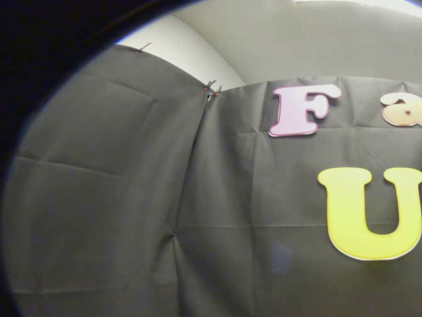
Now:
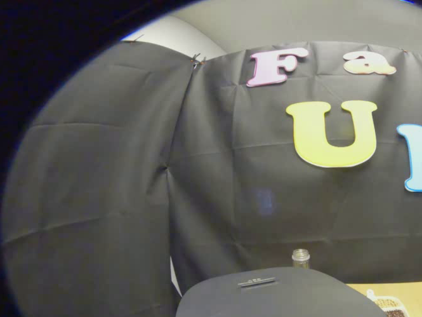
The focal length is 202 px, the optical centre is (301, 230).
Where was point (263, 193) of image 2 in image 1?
[288, 283]
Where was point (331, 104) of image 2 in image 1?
[372, 172]
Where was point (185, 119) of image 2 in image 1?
[195, 174]
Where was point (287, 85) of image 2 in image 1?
[318, 139]
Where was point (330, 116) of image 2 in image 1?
[370, 190]
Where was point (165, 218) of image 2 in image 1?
[173, 294]
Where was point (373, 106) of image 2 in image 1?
[419, 176]
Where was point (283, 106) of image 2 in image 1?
[315, 171]
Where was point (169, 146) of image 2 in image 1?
[176, 207]
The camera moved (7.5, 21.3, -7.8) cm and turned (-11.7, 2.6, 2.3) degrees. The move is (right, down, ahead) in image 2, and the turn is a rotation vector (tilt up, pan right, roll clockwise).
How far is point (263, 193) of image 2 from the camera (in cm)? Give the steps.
Same point in image 1: (288, 283)
Lens distortion: too large to triangulate
Depth ≈ 71.1 cm
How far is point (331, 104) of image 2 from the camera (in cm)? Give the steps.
Same point in image 1: (372, 172)
Lens distortion: too large to triangulate
Depth ≈ 65.4 cm
